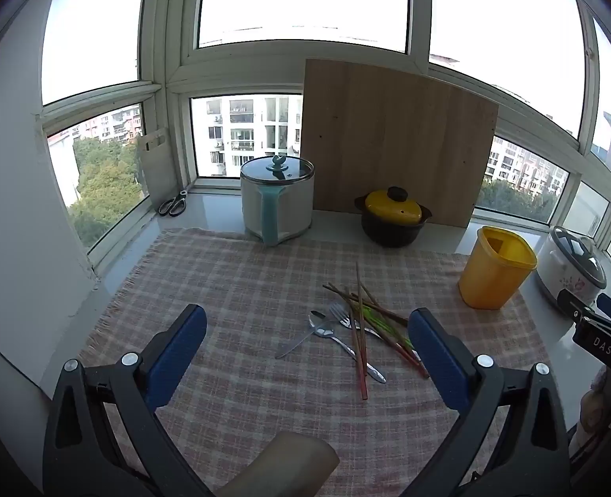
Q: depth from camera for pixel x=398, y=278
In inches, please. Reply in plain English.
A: Seen from the camera, pixel x=398, y=278 lies at a depth of 19.0 inches.
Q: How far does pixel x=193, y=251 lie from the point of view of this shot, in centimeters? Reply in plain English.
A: The distance from the camera to pixel x=193, y=251 is 50.9 centimeters.
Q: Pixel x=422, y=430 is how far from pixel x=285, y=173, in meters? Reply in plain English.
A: The distance of pixel x=285, y=173 from pixel x=422, y=430 is about 0.531 meters.
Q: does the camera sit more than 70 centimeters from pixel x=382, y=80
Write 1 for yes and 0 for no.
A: 0
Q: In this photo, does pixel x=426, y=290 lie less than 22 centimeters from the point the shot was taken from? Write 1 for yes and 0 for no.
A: 0
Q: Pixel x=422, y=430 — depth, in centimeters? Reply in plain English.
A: Pixel x=422, y=430 sits 24.0 centimeters from the camera.
